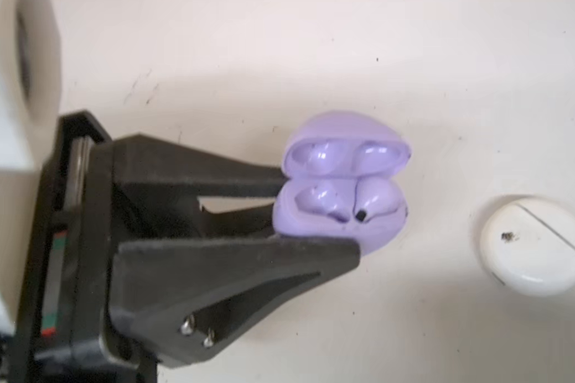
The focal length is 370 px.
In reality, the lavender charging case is 4.3 centimetres wide.
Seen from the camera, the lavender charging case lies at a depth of 12.9 centimetres.
